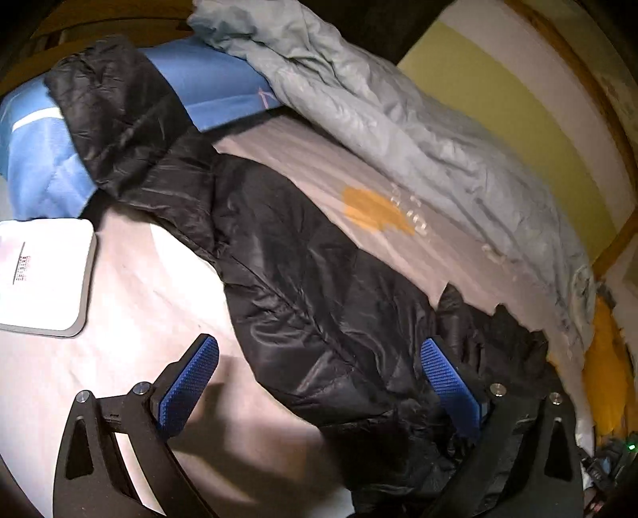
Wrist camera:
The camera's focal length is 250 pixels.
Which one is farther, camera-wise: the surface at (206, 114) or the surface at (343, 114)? surface at (343, 114)
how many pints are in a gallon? 8 pints
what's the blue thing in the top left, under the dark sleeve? a pillow
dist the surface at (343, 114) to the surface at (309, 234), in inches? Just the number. 12.2
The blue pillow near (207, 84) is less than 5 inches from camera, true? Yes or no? No.
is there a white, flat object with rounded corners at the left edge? yes, there is
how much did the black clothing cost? can't tell from the photo
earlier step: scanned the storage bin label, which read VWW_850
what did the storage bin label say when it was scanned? VWW_850
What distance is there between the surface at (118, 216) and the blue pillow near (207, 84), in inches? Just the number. 8.5
